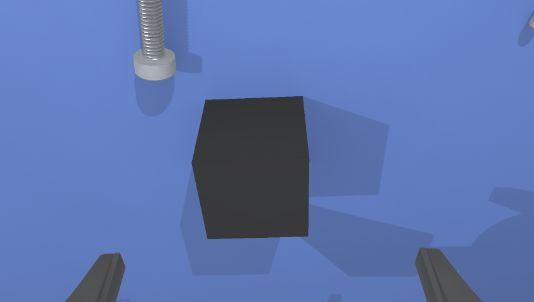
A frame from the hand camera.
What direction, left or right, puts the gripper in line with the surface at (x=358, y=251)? Pretty sure it's right.
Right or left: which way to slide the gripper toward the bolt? Left, that's it.
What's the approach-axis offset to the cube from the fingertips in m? 0.012 m more.
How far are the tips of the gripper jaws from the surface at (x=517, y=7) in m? 0.096 m.
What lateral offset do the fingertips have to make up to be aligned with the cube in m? Approximately 0.004 m to the left.
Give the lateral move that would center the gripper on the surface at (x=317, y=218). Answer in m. Best guess: 0.019 m to the right.
